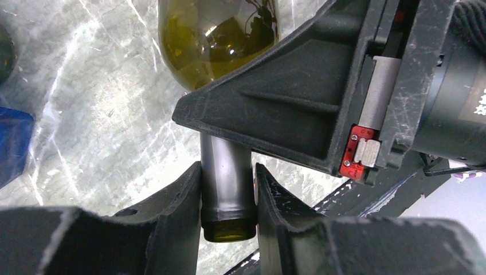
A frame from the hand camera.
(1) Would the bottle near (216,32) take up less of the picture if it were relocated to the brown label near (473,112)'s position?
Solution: no
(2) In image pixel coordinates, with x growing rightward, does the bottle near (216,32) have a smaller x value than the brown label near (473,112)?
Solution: yes
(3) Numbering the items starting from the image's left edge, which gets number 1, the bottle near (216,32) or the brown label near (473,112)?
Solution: the bottle
